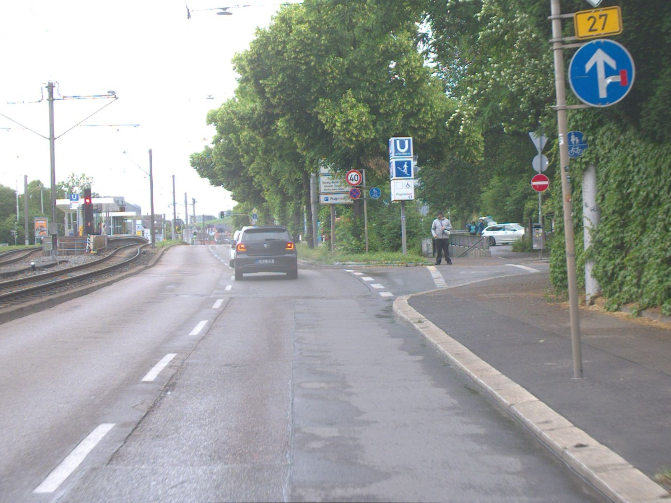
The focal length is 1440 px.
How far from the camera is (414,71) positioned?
52.4 metres

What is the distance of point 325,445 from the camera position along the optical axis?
10.2m

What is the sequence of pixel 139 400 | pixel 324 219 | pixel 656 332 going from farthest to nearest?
pixel 324 219 > pixel 656 332 > pixel 139 400

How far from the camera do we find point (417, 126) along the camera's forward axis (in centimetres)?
5302

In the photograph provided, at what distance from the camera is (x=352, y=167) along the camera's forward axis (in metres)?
60.5

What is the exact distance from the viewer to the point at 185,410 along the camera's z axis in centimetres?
1213

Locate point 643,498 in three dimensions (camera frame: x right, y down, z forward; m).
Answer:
(1.70, 1.35, 7.94)

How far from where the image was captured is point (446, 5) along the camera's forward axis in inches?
1284

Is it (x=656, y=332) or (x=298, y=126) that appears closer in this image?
(x=656, y=332)

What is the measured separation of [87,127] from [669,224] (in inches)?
1841

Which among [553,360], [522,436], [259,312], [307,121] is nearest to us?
[522,436]

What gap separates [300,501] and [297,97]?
45905mm

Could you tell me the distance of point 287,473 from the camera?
9.09 m

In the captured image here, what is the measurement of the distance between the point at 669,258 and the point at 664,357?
408 centimetres

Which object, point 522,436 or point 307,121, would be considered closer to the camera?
point 522,436

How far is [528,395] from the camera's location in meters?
12.6

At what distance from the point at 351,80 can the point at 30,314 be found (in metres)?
30.8

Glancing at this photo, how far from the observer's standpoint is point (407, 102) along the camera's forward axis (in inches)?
2083

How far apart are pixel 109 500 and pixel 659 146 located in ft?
39.5

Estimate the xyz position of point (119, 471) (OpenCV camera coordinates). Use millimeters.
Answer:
(-1386, 1404, 9199)

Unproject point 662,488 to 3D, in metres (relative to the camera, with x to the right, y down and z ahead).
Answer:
(1.84, 1.32, 8.10)

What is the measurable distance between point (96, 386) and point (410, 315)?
34.2 ft

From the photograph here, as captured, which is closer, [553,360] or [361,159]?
[553,360]
